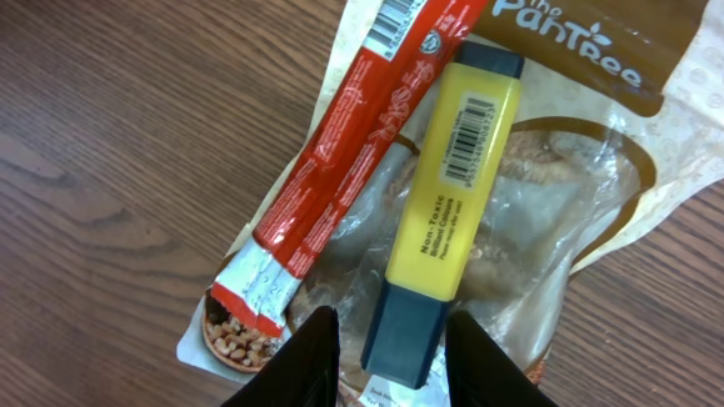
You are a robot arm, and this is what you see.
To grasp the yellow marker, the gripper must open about 0.023 m.
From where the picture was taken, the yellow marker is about 0.123 m away.
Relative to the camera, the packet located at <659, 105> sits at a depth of 0.128 m.
